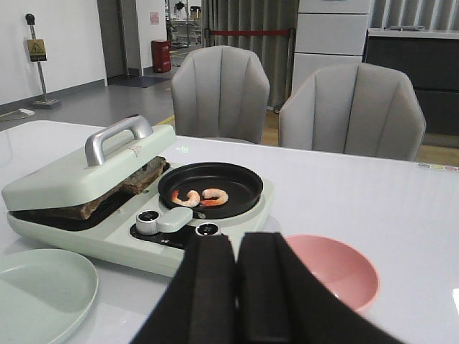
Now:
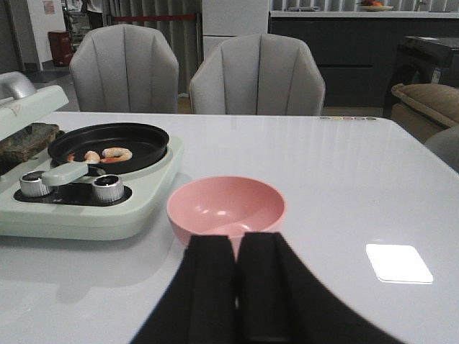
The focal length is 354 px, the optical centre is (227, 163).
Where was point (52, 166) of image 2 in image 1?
[160, 204]
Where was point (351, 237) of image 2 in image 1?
[446, 320]
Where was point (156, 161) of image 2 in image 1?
[250, 208]
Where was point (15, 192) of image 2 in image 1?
[131, 227]
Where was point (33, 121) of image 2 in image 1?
[148, 160]
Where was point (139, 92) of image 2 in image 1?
[229, 110]
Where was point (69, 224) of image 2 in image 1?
[173, 266]
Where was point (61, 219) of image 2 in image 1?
[167, 261]
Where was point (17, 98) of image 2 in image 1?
[138, 138]
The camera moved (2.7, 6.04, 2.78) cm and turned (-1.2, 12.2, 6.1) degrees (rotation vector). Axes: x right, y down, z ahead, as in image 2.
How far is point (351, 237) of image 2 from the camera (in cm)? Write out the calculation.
Same point in image 1: (446, 320)
Lens distortion: small
With the camera's turn undone = (446, 320) rotated by (1.2, -12.2, -6.1) degrees = (364, 278)
Disparity in y = 278 - 237 = 41 px
Pixels from centre = 278 - 163 = 115 px
Depth = (focal length × move down - pixels from centre × move ahead) / disparity = (354 × 6.04 - 115 × 2.78) / 41 = (2138.16 - 319.7) / 41 = 1818.46 / 41 = 44.4 cm
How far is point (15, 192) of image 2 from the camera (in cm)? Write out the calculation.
Same point in image 1: (131, 227)
Lens distortion: small
With the camera's turn undone = (131, 227) rotated by (1.2, -12.2, -6.1) degrees = (52, 239)
Disparity in y = 239 - 192 = 47 px
Pixels from centre = 239 - 163 = 76 px
Depth = (focal length × move down - pixels from centre × move ahead) / disparity = (354 × 6.04 - 76 × 2.78) / 47 = (2138.16 - 211.28) / 47 = 1926.88 / 47 = 41.0 cm
